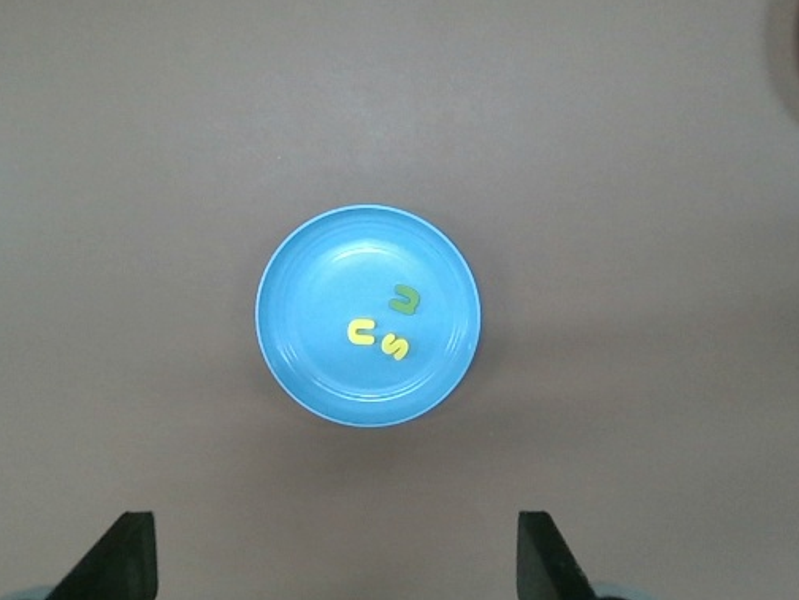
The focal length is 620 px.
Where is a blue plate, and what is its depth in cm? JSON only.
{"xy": [367, 300], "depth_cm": 55.7}
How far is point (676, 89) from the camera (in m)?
0.530
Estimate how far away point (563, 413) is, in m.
0.568
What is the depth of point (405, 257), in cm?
55.1
